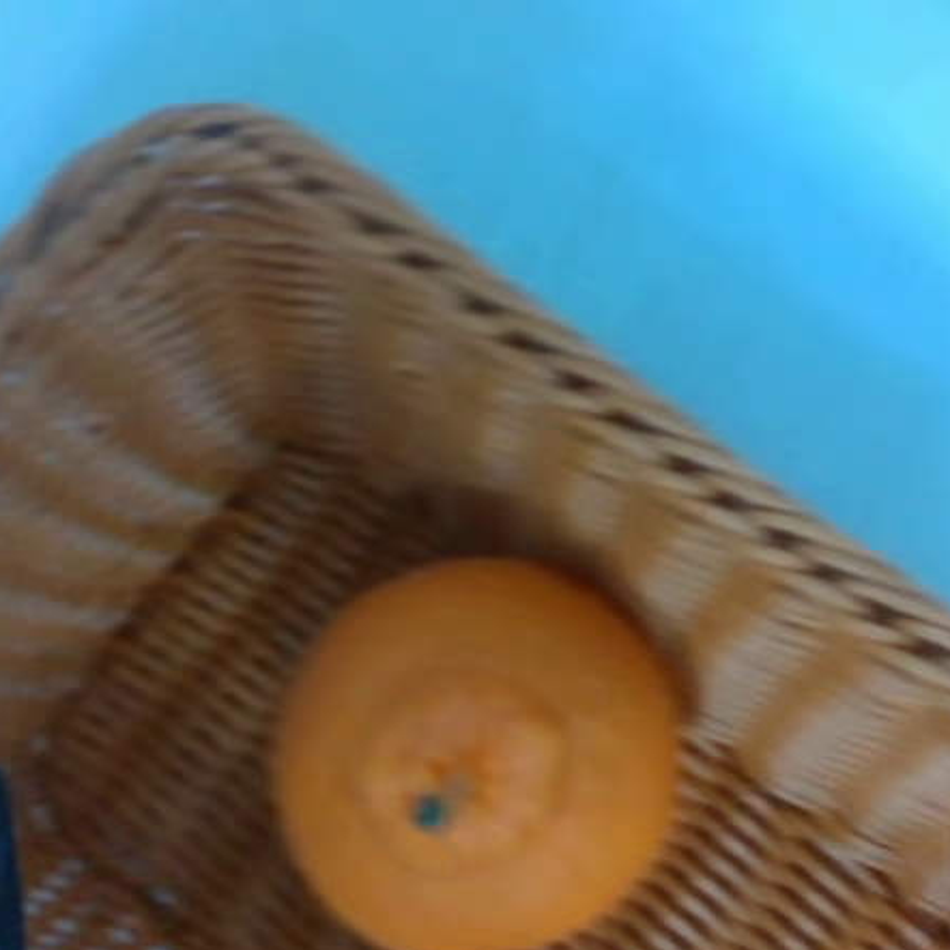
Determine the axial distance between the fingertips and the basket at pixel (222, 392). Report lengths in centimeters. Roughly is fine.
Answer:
18 centimeters
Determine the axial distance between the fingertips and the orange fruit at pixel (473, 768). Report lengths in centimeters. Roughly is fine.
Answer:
12 centimeters
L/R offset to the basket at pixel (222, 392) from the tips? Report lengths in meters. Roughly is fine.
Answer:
left by 0.06 meters
